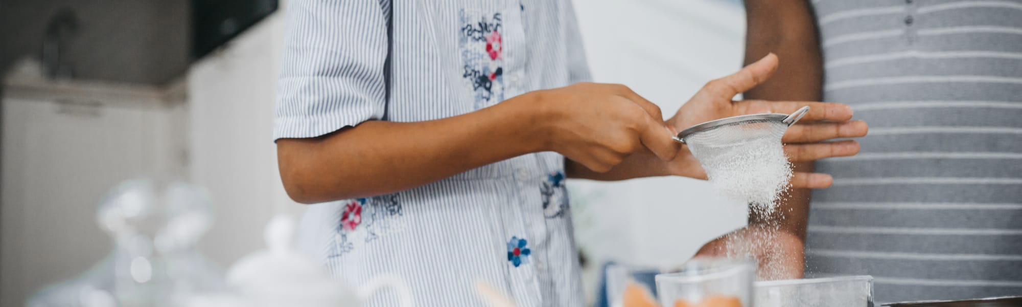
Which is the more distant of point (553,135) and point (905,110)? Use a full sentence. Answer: In this photo, of point (553,135) and point (905,110), the more distant one is point (905,110).
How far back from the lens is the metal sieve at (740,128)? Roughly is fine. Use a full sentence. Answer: From the lens, the metal sieve at (740,128) is about 552 mm away.
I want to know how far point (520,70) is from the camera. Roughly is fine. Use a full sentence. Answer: In camera coordinates, point (520,70) has a depth of 664 mm.
